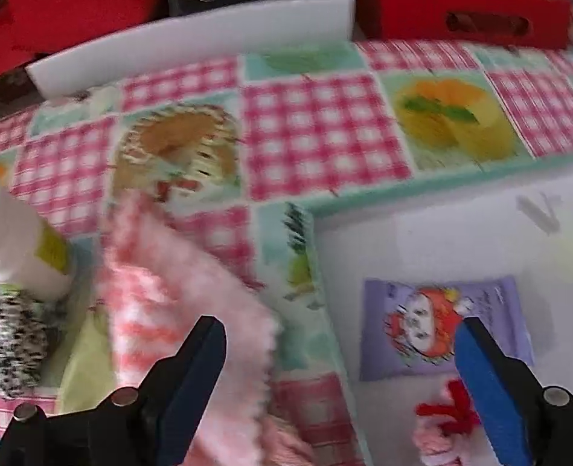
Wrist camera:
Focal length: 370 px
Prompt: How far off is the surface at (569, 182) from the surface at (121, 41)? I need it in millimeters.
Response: 480

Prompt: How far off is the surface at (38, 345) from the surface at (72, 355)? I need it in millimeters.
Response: 27

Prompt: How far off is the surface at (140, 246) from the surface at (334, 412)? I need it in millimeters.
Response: 156

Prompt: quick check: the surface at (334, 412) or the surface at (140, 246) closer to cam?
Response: surface at (334, 412)

